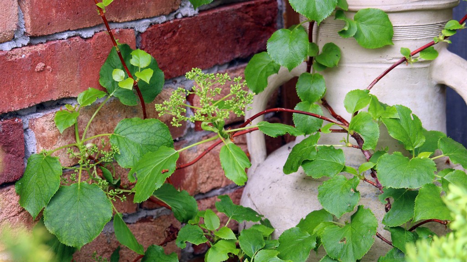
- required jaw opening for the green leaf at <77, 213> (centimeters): 8.1
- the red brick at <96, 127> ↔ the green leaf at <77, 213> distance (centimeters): 14.9
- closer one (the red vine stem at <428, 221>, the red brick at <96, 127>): red vine stem
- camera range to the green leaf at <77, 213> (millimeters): 821
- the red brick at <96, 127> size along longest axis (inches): 7.8
